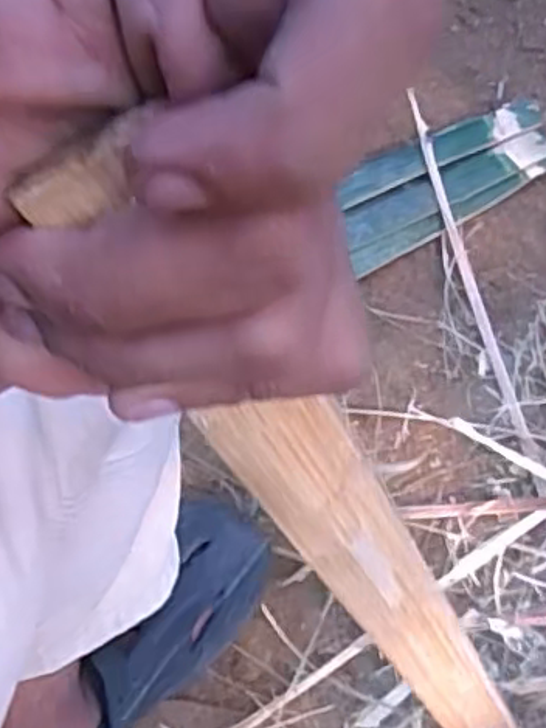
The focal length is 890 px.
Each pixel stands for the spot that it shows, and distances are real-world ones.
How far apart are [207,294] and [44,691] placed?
1.325 feet

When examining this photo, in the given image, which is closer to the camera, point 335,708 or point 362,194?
point 335,708

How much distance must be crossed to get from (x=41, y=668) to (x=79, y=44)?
0.388 metres

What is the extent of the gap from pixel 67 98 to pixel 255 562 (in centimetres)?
50.3

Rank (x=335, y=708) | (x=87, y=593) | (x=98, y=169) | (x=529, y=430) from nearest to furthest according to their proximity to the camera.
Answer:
(x=98, y=169) → (x=87, y=593) → (x=335, y=708) → (x=529, y=430)

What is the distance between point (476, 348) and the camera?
690 mm

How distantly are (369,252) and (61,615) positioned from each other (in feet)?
1.337

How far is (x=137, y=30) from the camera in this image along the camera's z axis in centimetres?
13.4

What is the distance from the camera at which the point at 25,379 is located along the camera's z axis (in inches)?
7.20

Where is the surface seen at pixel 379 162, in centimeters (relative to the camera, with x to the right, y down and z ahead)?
(9.1, -17.0, 76.1)

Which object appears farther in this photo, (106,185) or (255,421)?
(255,421)

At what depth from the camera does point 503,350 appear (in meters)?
0.683

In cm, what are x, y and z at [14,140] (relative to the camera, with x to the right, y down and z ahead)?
(-3.7, -3.3, 13.8)

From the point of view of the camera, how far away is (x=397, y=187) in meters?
0.751

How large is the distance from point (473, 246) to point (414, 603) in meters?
0.501

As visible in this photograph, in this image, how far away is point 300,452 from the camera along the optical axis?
206 mm

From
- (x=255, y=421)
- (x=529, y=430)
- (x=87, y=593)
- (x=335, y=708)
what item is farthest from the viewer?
(x=529, y=430)

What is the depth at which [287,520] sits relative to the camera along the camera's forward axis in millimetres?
227

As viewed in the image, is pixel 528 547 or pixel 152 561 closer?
pixel 152 561

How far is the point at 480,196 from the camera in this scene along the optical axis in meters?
0.752

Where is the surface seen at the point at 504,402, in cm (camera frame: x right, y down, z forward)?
(17.4, 2.9, 65.5)

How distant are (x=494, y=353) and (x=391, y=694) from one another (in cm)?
26.9

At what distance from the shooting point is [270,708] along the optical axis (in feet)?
1.907
